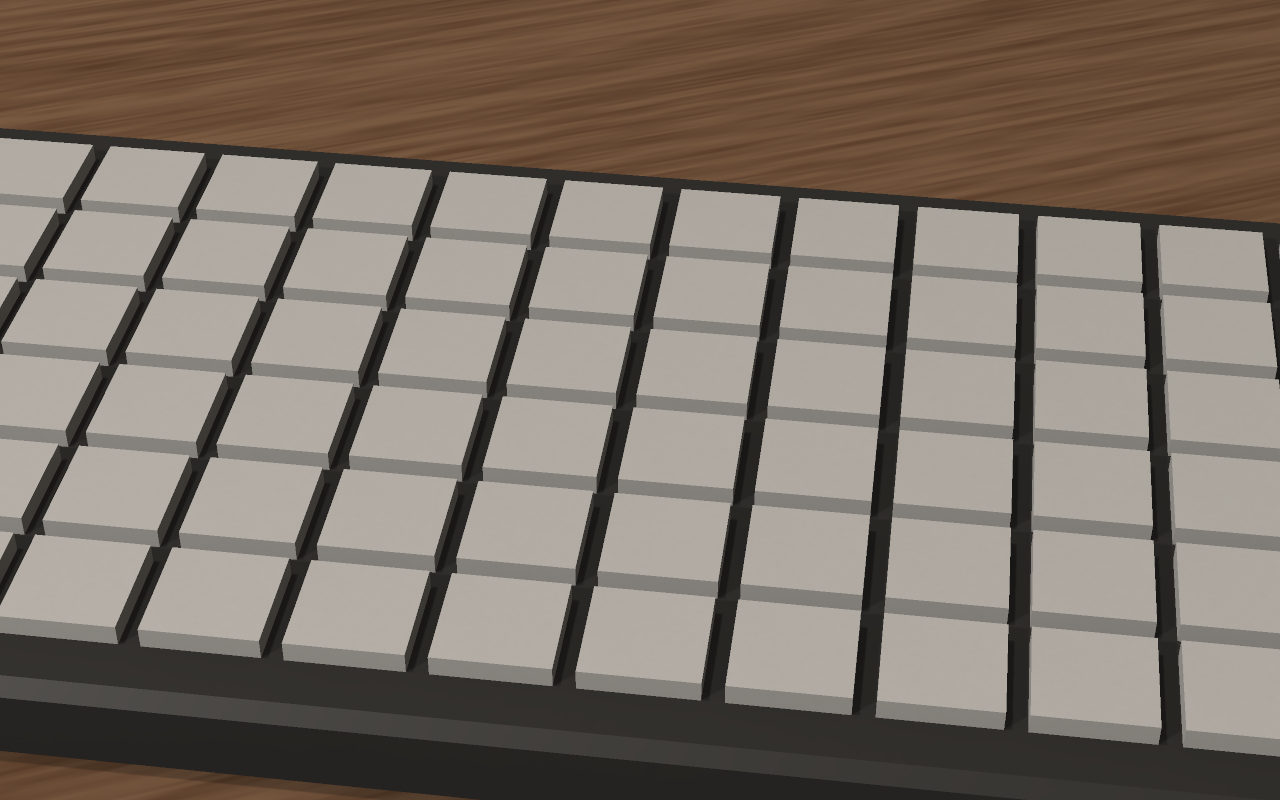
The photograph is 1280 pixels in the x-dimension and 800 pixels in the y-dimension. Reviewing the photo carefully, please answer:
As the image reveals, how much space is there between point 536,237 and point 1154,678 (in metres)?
0.13

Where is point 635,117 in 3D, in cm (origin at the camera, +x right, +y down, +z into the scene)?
(-0.1, -5.1, 44.7)

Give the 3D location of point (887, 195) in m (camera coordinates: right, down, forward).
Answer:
(0.040, -0.033, 0.401)

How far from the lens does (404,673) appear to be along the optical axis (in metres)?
0.32

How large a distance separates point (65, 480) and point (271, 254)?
0.192 ft

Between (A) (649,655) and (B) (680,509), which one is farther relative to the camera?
(B) (680,509)

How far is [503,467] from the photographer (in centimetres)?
34.3

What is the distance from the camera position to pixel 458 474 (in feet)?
1.13

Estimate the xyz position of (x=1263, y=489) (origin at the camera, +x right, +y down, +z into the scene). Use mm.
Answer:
(86, 12, 339)

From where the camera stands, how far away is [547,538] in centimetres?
33.1

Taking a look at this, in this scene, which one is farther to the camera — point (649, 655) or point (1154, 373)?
point (1154, 373)

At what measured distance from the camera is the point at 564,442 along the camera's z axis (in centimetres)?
34.7

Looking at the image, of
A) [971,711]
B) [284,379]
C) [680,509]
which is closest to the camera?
[971,711]

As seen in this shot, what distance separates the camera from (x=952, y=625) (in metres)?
0.32

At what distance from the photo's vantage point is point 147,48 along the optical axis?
1.528 feet

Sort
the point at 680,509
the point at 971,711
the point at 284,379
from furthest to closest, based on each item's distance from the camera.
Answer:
the point at 284,379 → the point at 680,509 → the point at 971,711

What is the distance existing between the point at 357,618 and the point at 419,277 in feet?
0.25

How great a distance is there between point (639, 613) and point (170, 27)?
0.665 ft

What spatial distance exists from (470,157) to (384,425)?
0.10 metres

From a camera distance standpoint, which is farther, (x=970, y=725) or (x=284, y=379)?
(x=284, y=379)

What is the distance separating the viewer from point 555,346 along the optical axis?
36.4 centimetres

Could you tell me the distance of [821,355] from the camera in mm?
363

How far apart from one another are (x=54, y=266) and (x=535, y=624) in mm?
111
